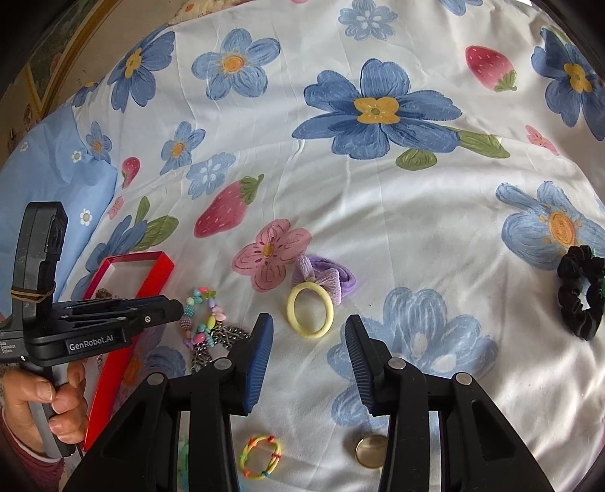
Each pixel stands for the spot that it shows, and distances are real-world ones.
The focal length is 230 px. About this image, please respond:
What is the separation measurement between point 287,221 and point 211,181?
0.752 feet

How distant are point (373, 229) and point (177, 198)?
37.2 centimetres

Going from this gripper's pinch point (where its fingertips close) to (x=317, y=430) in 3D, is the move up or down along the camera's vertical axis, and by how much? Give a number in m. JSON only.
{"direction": "down", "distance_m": 0.066}

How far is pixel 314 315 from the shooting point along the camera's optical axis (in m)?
0.163

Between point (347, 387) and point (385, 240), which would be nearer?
point (347, 387)

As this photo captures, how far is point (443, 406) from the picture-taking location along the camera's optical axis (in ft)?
0.200

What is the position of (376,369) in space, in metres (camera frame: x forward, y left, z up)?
(0.075, -0.025, -0.040)

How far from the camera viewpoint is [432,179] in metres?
0.204

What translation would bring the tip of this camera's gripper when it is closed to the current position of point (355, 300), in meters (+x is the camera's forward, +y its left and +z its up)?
(0.030, -0.033, 0.007)

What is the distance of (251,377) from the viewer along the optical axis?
74 mm

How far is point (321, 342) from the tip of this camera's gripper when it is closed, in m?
0.028

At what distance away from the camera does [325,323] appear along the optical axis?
0.151m

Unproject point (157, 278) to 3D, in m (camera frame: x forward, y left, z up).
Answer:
(0.245, 0.186, -0.024)

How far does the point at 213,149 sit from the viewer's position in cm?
40.6

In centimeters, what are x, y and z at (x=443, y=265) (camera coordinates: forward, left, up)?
(15.0, -10.0, -0.5)

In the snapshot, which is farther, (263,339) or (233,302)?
(233,302)

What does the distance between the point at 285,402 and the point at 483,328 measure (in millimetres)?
138

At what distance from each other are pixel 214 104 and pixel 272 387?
500 mm

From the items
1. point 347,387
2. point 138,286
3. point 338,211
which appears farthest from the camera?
point 138,286

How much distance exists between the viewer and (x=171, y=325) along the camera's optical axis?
201mm

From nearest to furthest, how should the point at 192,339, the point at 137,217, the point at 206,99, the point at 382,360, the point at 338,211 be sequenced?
the point at 382,360 < the point at 192,339 < the point at 338,211 < the point at 206,99 < the point at 137,217

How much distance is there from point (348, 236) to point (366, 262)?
3.1 centimetres

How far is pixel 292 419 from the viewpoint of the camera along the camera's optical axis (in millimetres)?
120

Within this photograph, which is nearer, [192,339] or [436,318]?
[436,318]

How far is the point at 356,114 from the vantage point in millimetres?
332

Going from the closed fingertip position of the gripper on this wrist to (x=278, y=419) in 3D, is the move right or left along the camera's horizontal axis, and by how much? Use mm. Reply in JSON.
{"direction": "left", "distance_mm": 19}

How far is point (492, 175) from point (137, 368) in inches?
17.54
